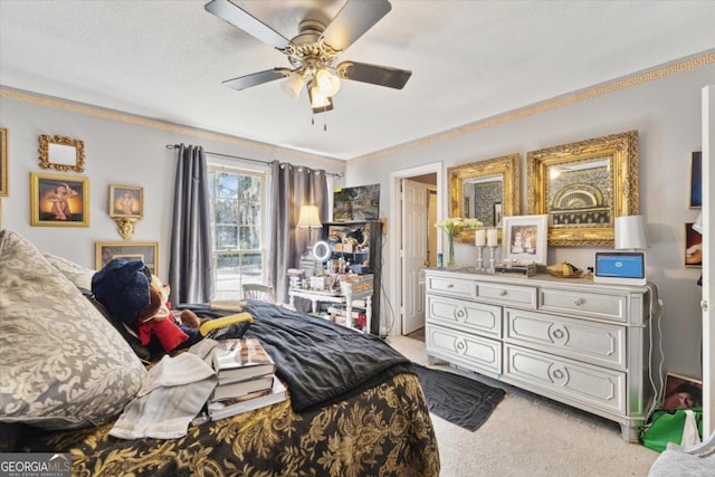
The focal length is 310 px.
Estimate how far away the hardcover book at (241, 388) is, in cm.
102.0
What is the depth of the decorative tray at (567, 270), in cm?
236.3
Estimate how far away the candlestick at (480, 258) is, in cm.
306.4
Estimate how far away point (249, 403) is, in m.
1.000
